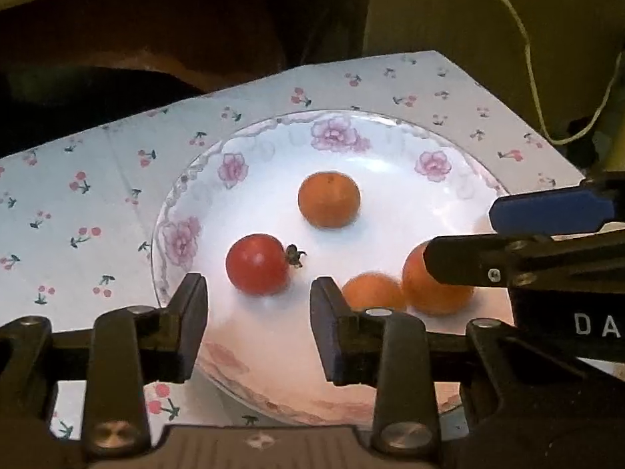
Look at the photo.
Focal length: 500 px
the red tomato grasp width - 2.9 centimetres
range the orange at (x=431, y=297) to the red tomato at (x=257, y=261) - 8.0 centimetres
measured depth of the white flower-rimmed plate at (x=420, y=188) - 26.8 centimetres
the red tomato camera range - 21.8 centimetres
